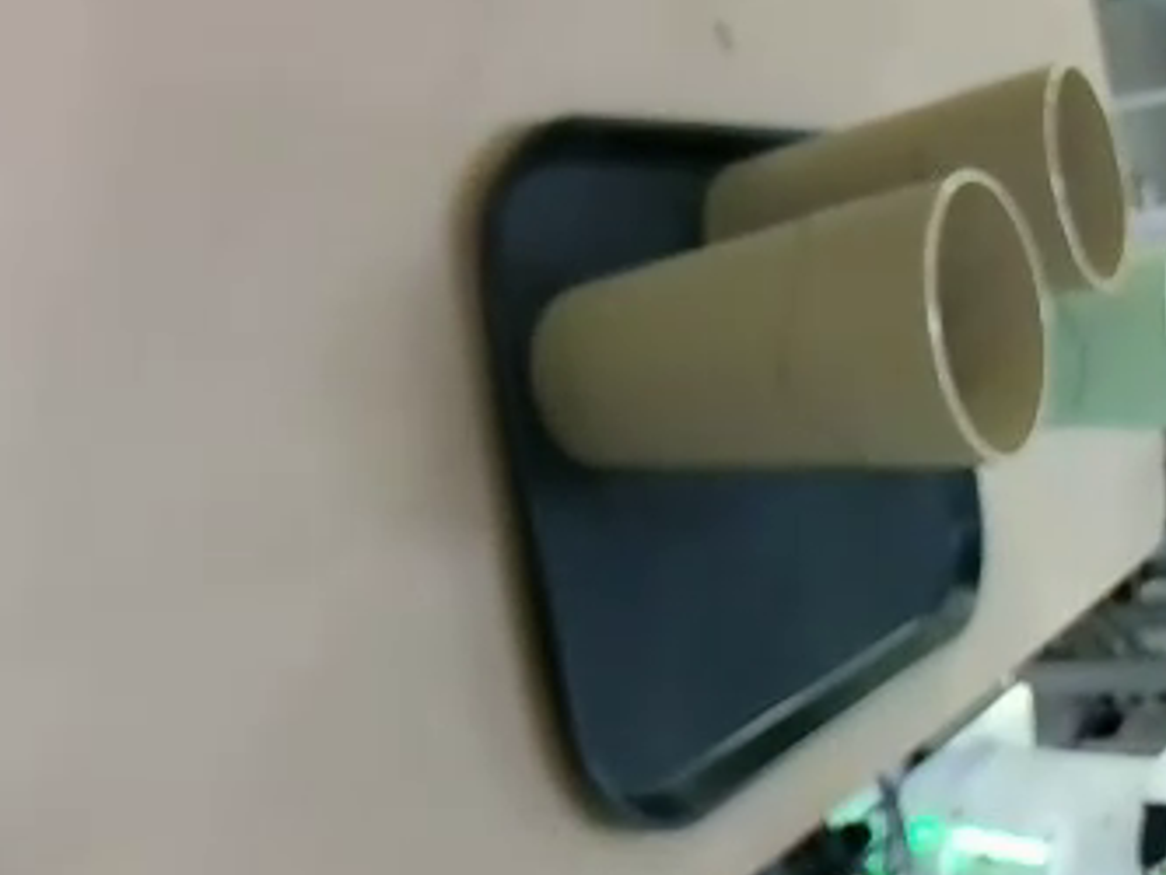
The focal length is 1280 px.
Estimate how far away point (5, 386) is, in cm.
28.3
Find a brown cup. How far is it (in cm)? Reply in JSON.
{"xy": [873, 330], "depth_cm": 34.1}
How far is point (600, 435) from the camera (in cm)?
42.6
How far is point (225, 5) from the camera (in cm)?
34.0
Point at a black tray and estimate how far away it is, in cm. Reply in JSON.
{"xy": [719, 610], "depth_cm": 50.7}
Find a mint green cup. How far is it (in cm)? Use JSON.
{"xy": [1139, 348], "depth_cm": 52.9}
